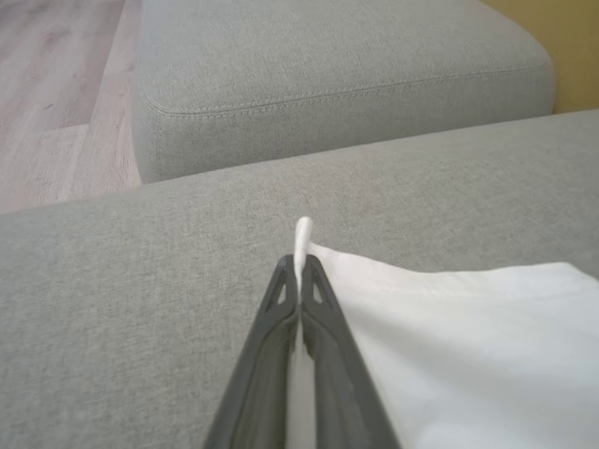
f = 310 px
Q: Tell me how far into the scene the white sleeve at <490, 337> sits, measured from the camera. No need to be exact.
A: 110 millimeters
Q: Pick the nearer of point <248, 259> and point <442, 317>.
A: point <442, 317>
Q: does point <576, 333> exceed 160 millimeters in distance from the camera
(yes/no)
A: no
Q: How far into the scene is point <588, 16>, counting from the camera? No need to be exact.
A: 388 millimeters
Q: What's the spatial distance between point <442, 317> and the white sleeve at <490, 337>? No need to be exact.
A: 18 millimeters
Q: Which of the two, point <595, 273> or point <123, 151>, is further from the camera?
A: point <123, 151>
Q: Now find how far point <248, 259> is from point <595, 273>. No need to be exact.
A: 157 millimeters
